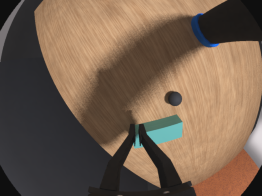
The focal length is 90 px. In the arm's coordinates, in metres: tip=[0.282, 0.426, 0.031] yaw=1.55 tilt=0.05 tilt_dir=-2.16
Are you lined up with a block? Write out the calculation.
Block: at (162, 130)
Where the gripper would land: (136, 109)
Gap right in the image: about 0.055 m
Gap up in the image: about -0.032 m
Image right, in the arm's axes = (cos(yaw), sin(yaw)) = (cos(1.55), sin(1.55)) = (0.021, 1.000)
Image up, in the arm's axes = (-sin(yaw), cos(yaw)) = (-1.000, 0.021)
Move = gap right * image right + gap up * image up = 0.055 * (0.021, 1.000) + (-0.032) * (-1.000, 0.021) = (0.033, 0.054) m
Target = tip + move = (0.282, 0.426) + (0.033, 0.054) = (0.315, 0.480) m
Length of the move = sqrt(0.033^2 + 0.054^2) = 0.063 m
Lined up (within 0.02 m)? 0.063 >= 0.02, so no
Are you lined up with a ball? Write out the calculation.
Ball: at (174, 98)
Where the gripper would land: (136, 109)
Gap right in the image: about 0.072 m
Gap up in the image: about 0.035 m
Image right, in the arm's axes = (cos(yaw), sin(yaw)) = (cos(1.55), sin(1.55)) = (0.021, 1.000)
Image up, in the arm's axes = (-sin(yaw), cos(yaw)) = (-1.000, 0.021)
Move = gap right * image right + gap up * image up = 0.072 * (0.021, 1.000) + 0.035 * (-1.000, 0.021) = (-0.033, 0.073) m
Target = tip + move = (0.282, 0.426) + (-0.033, 0.073) = (0.249, 0.499) m
Length of the move = sqrt((-0.033)^2 + 0.073^2) = 0.080 m
Lined up (within 0.02 m)? 0.080 >= 0.02, so no
